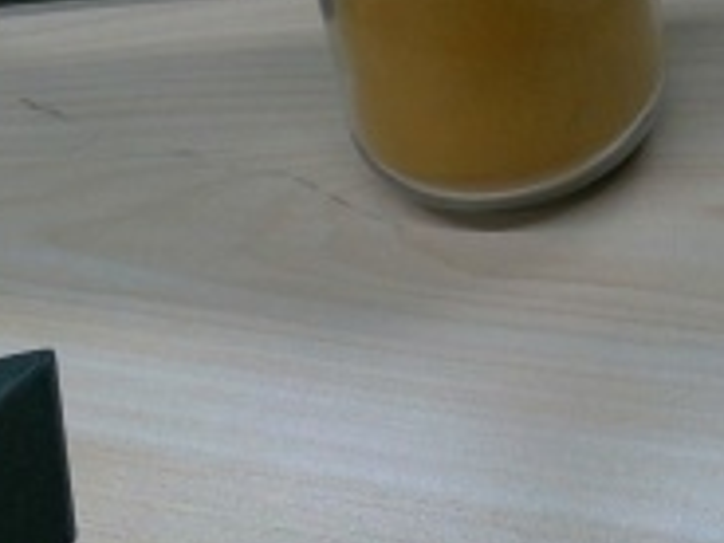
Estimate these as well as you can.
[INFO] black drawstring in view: no
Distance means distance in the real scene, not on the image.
[INFO] Euclidean the spot at (548, 206)–the spot at (533, 438): 8.4 cm
[INFO] sensor-to-orange jar at (489, 25) distance: 22.1 cm
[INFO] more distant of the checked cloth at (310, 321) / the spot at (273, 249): not found
